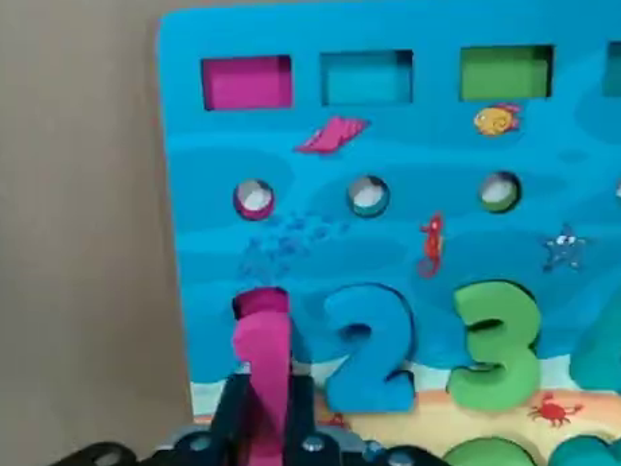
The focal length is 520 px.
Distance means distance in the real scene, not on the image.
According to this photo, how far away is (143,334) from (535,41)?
0.483 feet

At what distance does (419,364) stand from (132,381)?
0.095 meters

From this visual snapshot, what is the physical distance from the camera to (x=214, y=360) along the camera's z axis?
0.543 feet

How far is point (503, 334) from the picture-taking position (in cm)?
15.8

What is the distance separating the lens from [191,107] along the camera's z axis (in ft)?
0.487

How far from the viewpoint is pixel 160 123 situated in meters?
0.154

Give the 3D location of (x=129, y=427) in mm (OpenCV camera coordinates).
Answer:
(-63, 67, 179)

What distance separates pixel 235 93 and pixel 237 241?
43 millimetres

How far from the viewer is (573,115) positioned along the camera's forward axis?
148mm

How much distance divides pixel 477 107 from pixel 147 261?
110 mm

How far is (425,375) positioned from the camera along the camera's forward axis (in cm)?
16.6

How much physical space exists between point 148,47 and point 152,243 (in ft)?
0.191

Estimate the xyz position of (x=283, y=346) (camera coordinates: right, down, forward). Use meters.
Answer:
(-0.008, 0.033, 0.149)

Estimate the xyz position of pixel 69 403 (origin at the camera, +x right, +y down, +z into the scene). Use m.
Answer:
(-0.083, 0.059, 0.177)

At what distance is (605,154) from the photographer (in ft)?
0.493

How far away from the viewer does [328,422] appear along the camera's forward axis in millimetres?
169

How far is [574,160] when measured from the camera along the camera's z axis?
0.151 m
